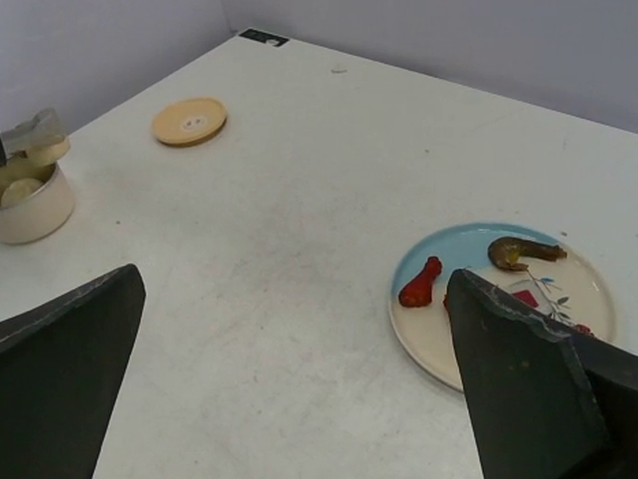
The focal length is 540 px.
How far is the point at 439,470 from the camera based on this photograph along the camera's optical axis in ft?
1.395

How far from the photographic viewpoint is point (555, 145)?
2.235 feet

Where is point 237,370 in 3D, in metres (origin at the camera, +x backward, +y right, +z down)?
(-0.510, -0.078, 0.124)

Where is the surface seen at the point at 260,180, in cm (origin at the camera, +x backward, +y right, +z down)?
(-70.4, -7.7, -7.8)

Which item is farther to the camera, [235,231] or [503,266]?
[235,231]

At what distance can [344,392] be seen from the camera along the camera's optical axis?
481 millimetres

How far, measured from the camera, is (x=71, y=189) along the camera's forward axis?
0.743 meters

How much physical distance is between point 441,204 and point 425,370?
0.747 ft

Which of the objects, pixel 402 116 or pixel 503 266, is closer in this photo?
pixel 503 266

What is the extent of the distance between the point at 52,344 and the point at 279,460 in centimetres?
38.2

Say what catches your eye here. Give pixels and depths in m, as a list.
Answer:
- round lunch box [21, 208]: 0.632 m
- tan round lid [190, 120]: 0.808 m
- brown sausage [523, 251]: 0.546 m
- blue-and-white plate [461, 247]: 0.571 m

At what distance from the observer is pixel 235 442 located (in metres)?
0.460

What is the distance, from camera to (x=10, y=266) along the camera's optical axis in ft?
2.124

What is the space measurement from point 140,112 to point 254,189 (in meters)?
0.305

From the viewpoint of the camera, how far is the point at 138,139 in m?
0.809

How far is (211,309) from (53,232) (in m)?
0.267

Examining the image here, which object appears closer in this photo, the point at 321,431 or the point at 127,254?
the point at 321,431

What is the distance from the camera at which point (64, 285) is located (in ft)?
2.014
